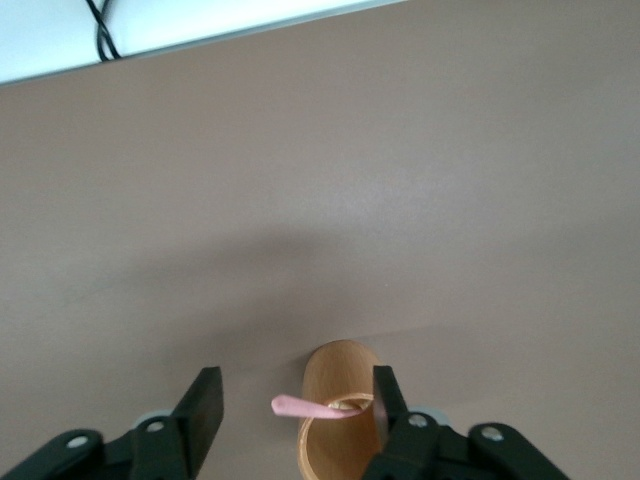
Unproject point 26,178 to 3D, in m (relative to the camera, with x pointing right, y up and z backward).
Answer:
(-0.297, 0.063, -0.384)

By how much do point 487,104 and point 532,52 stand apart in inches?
2.71

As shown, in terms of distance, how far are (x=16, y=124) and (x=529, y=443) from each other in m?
0.487

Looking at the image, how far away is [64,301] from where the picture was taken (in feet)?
1.275

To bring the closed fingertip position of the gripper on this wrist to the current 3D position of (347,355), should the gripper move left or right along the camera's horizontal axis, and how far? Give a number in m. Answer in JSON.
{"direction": "right", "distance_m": 0.033}

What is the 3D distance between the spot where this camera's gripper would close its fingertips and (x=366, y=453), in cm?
21.2

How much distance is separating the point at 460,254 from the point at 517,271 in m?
0.061

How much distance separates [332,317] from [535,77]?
0.316 meters

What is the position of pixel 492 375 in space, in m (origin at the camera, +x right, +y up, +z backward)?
(0.175, -0.138, -0.395)

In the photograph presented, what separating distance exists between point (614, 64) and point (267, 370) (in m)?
0.466

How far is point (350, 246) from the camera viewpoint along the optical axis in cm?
39.0

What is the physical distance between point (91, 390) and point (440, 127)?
0.443 metres

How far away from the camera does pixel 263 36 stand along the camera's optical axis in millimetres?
383

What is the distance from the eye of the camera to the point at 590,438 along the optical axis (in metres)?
0.398

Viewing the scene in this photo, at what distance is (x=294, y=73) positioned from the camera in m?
0.384

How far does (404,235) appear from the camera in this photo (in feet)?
1.278

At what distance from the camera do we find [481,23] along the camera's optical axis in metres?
0.383

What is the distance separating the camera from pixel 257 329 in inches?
15.45

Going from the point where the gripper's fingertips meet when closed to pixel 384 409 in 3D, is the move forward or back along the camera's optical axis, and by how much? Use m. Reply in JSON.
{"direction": "back", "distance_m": 0.039}

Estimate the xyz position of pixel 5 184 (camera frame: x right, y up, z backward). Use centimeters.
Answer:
(-31.7, 5.7, -38.4)

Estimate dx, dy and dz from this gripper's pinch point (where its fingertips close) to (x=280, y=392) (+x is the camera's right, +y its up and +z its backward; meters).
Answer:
(-0.032, -0.094, -0.230)

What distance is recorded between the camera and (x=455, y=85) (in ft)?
1.263
